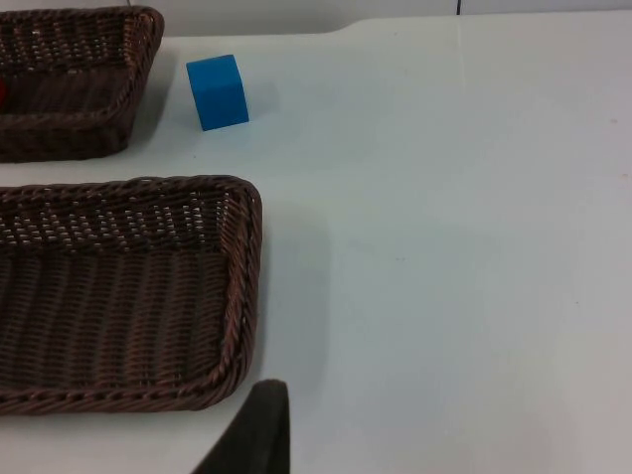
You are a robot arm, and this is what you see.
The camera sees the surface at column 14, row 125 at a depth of 544 mm.
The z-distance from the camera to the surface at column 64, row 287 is 485 mm.
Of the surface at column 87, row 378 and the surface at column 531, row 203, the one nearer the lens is the surface at column 87, row 378.
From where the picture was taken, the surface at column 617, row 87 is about 617 mm away.
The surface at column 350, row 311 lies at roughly 463 mm from the camera.
